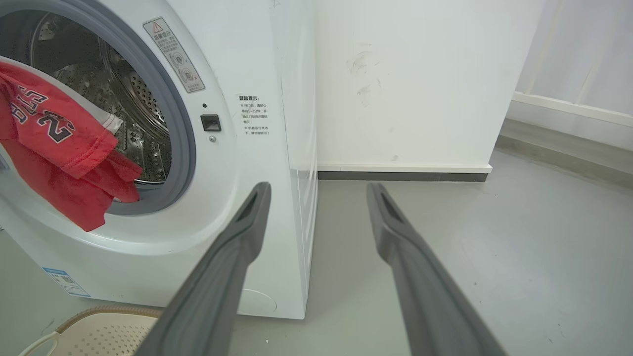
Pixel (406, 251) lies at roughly 8 cm from the camera.
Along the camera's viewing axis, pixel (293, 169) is 34 cm out.
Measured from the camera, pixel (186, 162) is 35 cm away.
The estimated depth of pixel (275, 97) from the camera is 27 cm.
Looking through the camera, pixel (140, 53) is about 27 cm away.
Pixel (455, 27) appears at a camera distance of 70 cm.
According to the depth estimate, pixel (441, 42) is 73 cm from the camera.
